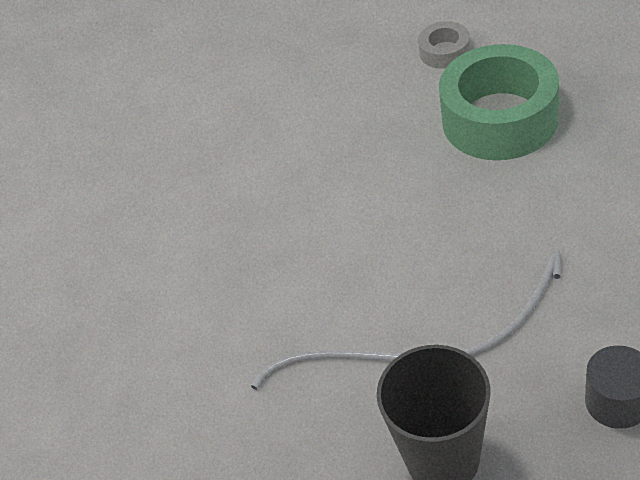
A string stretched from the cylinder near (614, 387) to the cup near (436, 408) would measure 133 mm.
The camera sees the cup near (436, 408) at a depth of 822 mm.
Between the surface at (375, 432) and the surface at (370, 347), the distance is 82 mm.
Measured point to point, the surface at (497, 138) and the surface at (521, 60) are 92 mm apart.
